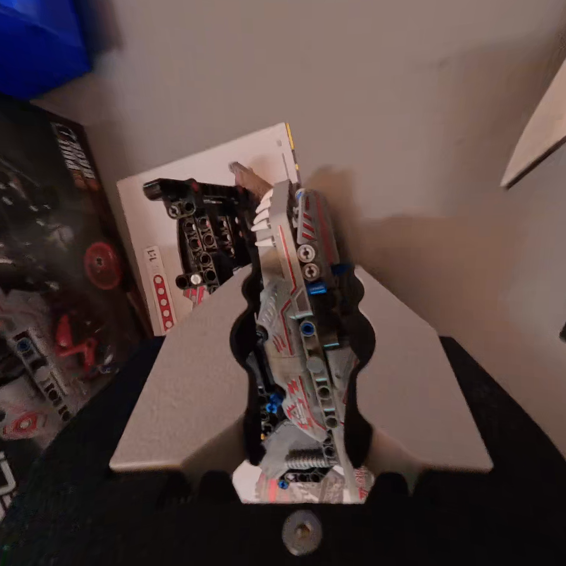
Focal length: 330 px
Which of the point at x=303, y=165 and the point at x=357, y=306 is the camera farther from? the point at x=303, y=165
From the camera, how far is the point at x=332, y=88? 20.0 cm
How far is the point at x=411, y=344 from where the picture was taken? 8.9 cm
